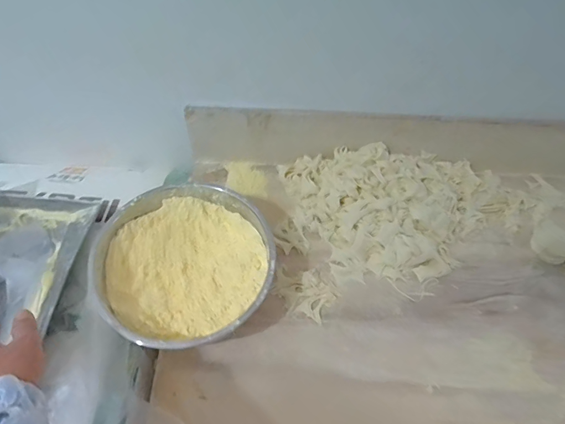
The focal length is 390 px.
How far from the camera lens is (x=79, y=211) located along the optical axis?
2.115 ft

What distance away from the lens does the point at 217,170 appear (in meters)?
0.75

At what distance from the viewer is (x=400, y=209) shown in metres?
0.66

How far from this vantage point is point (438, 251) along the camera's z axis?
652 millimetres

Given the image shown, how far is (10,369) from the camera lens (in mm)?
346

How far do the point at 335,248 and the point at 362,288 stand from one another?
79 millimetres

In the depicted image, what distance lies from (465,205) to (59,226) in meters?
0.69

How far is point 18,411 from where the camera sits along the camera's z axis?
0.31 metres

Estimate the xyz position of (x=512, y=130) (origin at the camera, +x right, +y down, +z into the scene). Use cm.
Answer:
(39.9, -14.1, 68.6)

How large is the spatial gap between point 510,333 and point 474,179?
0.858ft

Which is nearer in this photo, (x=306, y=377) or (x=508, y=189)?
(x=306, y=377)

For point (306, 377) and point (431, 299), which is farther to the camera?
point (431, 299)

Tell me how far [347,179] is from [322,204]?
6.1 centimetres

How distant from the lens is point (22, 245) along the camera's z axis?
0.59 metres

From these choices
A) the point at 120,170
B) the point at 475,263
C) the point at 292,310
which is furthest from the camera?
the point at 120,170

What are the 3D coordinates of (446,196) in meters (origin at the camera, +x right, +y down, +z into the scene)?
(0.283, -0.026, 0.676)

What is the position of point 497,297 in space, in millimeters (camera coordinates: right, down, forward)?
(343, 136, 629)

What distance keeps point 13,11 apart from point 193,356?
68.4 cm

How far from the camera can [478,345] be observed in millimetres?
581

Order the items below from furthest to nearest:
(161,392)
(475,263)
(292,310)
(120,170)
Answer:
(120,170) > (475,263) > (292,310) > (161,392)

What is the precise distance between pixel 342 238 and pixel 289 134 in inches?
8.47

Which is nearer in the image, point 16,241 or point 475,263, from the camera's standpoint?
point 16,241

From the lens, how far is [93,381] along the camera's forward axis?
19.72 inches
